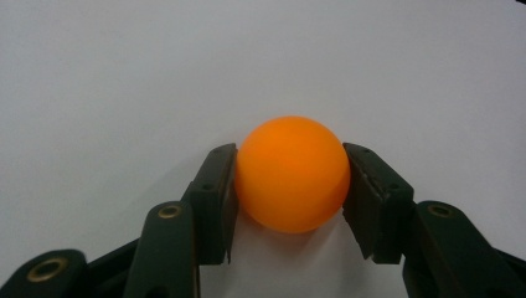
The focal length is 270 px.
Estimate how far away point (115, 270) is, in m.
0.063
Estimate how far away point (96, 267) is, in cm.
6.0
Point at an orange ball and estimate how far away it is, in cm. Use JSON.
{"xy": [293, 169], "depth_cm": 6.7}
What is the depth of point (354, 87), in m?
0.153
